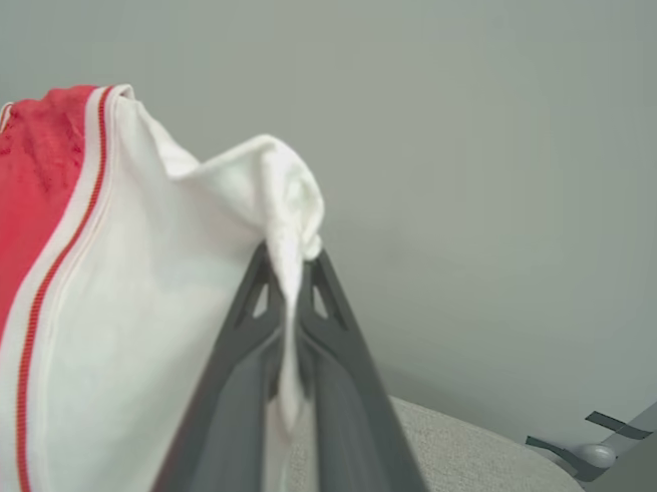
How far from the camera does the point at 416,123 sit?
0.42 metres

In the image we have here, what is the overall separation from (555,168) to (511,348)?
236mm

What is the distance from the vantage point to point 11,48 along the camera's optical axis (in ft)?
1.58

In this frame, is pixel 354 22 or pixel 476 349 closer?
pixel 354 22

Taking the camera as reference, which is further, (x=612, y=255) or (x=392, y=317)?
(x=392, y=317)

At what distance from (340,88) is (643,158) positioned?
0.24 m

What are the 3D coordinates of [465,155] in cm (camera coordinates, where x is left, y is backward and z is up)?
(-11.6, -42.9, 7.7)

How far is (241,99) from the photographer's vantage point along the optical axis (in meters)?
0.45

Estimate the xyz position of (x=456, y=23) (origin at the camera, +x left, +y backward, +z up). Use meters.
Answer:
(-0.093, -0.357, 0.162)

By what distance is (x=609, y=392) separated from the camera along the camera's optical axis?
0.58m

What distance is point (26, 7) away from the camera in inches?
17.34

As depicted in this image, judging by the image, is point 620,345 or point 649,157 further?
point 620,345

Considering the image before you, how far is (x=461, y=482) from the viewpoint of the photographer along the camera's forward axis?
1.305 feet

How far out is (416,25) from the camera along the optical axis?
36.4cm

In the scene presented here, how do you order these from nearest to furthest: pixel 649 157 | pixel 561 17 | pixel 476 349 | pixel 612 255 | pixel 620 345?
1. pixel 561 17
2. pixel 649 157
3. pixel 612 255
4. pixel 620 345
5. pixel 476 349

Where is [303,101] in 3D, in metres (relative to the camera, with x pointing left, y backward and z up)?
(0.022, -0.433, 0.129)

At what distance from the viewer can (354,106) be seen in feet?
1.39

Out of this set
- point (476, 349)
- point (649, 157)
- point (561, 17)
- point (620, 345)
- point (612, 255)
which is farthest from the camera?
point (476, 349)

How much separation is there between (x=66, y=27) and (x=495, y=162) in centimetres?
42.4

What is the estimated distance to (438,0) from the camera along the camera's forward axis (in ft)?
1.14

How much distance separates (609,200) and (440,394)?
12.94 inches

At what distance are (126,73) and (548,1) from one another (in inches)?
14.59

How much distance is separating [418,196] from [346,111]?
107 millimetres
